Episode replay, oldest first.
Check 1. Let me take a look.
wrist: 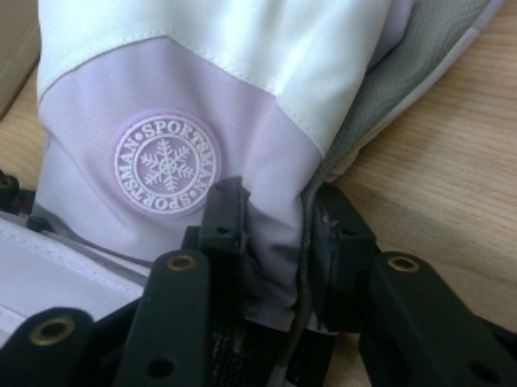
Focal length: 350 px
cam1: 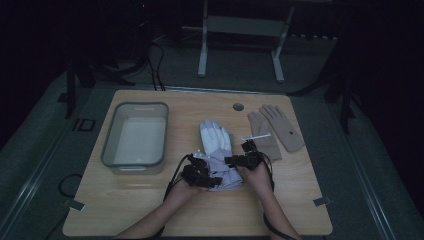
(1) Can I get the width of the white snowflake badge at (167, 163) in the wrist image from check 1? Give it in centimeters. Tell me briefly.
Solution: That'd be about 2.4 centimetres.
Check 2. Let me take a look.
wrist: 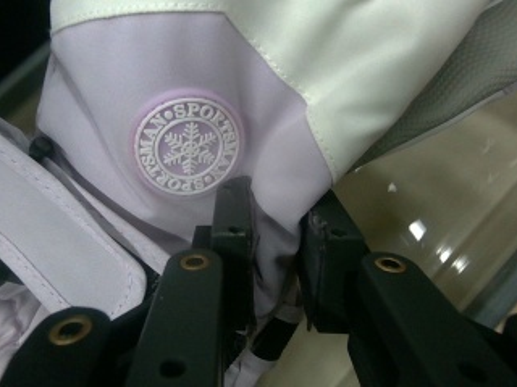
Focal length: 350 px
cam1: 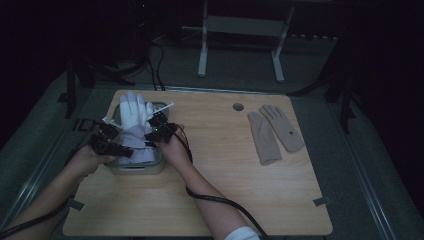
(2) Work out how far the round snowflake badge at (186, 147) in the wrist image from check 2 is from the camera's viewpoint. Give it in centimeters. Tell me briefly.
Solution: 8.6 centimetres.
